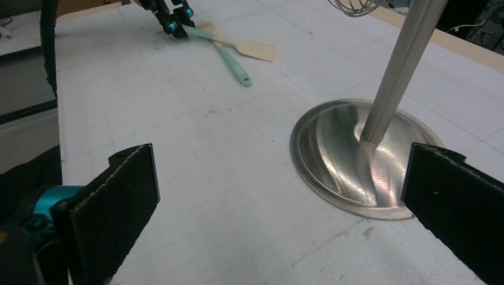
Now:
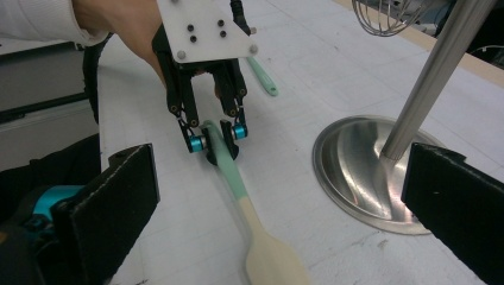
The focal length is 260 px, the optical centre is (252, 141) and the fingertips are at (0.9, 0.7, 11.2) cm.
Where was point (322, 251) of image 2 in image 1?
[305, 246]
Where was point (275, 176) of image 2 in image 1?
[252, 170]
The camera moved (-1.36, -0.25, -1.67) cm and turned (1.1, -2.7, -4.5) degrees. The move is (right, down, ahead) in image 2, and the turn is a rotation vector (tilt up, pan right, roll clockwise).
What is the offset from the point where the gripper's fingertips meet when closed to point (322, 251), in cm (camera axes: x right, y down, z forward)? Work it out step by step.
Same point in image 1: (305, 246)
Lens distortion: small
Corrected for the turn = (305, 246) rotated by (-1.1, 2.7, 4.5) degrees = (310, 257)
Parallax in x = 310 - 322 = -12 px
Pixels from centre = 310 - 252 = 58 px
Depth = (focal length * move right - pixels from centre * move ahead) / parallax = (260 * (-1.36) - 58 * (-1.67)) / (-12) = (-353.6 - (-96.86)) / (-12) = -256.74 / (-12) = 21.4 cm
Right of the camera = (x - centre x) * depth / focal length = (322 - 252) * 21.4 / 260 = 5.8 cm
Down from the camera = (y - centre y) * depth / focal length = (251 - 141) * 21.4 / 260 = 9.1 cm
From the fingertips = (right, down, depth) - fingertips = (5.8, 9.1, 21.4) - (0.9, 0.7, 11.2) = (4.9, 8.4, 10.2) cm
Would closing now pinch that exact spot? no
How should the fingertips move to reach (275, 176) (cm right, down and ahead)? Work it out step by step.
Same point in image 1: (252, 170)
Lens distortion: small
Corrected for the turn = (252, 170) rotated by (-1.1, 2.7, 4.5) degrees = (262, 175)
Parallax in x = 262 - 275 = -13 px
Pixels from centre = 262 - 252 = 10 px
Depth = (focal length * move right - pixels from centre * move ahead) / parallax = (260 * (-1.36) - 10 * (-1.67)) / (-13) = (-353.6 - (-16.7)) / (-13) = -336.9 / (-13) = 25.9 cm
Right of the camera = (x - centre x) * depth / focal length = (275 - 252) * 25.9 / 260 = 2.3 cm
Down from the camera = (y - centre y) * depth / focal length = (176 - 141) * 25.9 / 260 = 3.5 cm
From the fingertips = (right, down, depth) - fingertips = (2.3, 3.5, 25.9) - (0.9, 0.7, 11.2) = (1.4, 2.8, 14.7) cm
Would closing now pinch that exact spot? no
